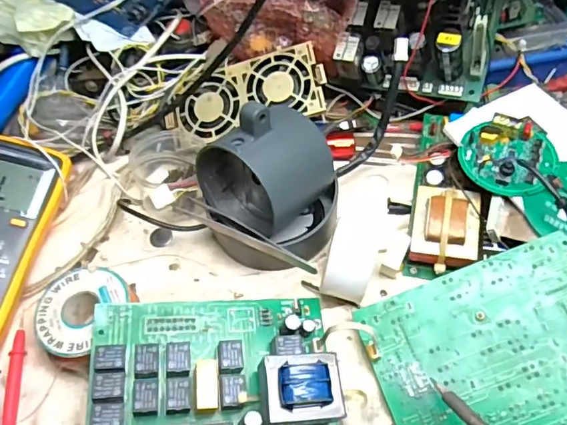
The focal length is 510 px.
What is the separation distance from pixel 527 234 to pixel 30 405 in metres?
0.375

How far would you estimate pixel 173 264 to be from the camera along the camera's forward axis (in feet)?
1.362

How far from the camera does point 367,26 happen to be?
43.2 cm

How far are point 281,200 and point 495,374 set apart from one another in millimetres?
180

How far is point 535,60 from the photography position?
46.0cm

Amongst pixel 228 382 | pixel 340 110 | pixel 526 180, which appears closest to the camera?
pixel 228 382

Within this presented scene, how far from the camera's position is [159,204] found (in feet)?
1.259

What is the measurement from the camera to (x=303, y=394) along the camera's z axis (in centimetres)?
30.7

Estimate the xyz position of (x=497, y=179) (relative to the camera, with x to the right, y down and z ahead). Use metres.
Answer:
(0.159, -0.024, 0.374)

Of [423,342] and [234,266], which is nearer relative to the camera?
[423,342]

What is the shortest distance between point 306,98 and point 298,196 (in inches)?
4.14

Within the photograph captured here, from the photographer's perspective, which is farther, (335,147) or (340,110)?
(340,110)

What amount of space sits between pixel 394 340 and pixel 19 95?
1.330 feet

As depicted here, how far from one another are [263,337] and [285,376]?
5.0 cm

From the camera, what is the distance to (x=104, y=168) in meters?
0.449

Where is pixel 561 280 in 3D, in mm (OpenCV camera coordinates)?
(187, 45, 340)

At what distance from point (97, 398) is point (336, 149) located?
0.276 metres

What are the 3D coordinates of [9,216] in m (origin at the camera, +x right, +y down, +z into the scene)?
(-0.213, 0.003, 0.394)

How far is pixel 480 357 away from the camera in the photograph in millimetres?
333

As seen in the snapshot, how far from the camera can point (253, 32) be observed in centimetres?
45.8

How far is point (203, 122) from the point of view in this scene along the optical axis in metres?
0.453

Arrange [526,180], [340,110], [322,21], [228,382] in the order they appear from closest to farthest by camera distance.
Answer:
[228,382] → [526,180] → [322,21] → [340,110]
